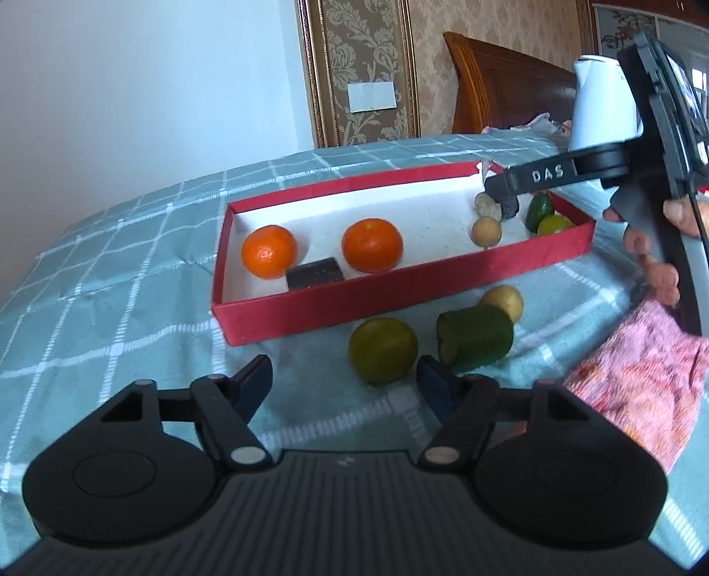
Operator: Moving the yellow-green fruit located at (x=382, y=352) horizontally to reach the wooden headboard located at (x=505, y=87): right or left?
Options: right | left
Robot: right
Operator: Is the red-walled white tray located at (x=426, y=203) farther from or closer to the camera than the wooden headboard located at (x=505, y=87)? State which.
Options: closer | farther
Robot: closer
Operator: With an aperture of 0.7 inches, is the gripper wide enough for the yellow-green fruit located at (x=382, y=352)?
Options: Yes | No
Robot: No
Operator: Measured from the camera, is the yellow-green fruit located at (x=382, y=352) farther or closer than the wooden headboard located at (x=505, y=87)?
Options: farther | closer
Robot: closer
